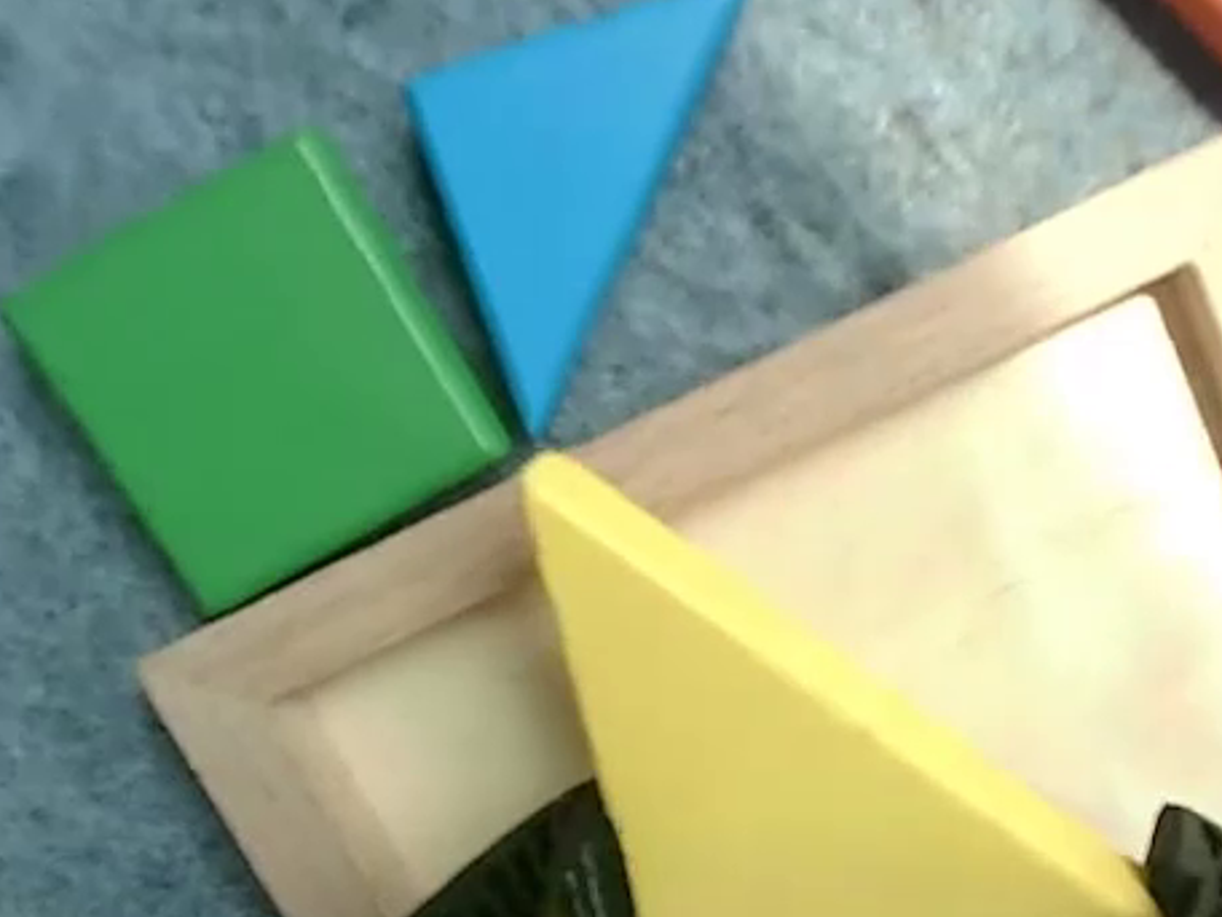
### After the wrist spins the camera 360 degrees about its viewing axis, where does the large yellow wooden triangle @ <869, 912> appear, left or right?
(A) left
(B) right
B

### Suppose the picture is mirrored top-to-bottom. Is the small blue wooden triangle @ <548, 130> then to the right or left of the large yellow wooden triangle @ <869, 912>?
(A) right
(B) left
B

### Should the camera swing right or left to bring the green wooden square toward the centre of the view?
(A) right
(B) left
B

### Which way would you flick the green wooden square, left or right from the camera's view, to widen its gap to the small blue wooden triangle @ <548, 130>?
(A) left
(B) right
A

